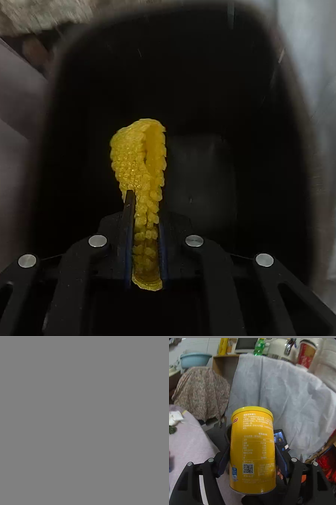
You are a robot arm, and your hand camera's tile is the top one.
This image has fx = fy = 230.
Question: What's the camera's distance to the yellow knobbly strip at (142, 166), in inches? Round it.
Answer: 5

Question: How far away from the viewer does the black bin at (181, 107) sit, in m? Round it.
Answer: 0.31

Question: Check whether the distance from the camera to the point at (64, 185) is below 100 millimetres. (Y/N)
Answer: N

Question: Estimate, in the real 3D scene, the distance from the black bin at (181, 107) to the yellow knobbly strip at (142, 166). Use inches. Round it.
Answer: 8

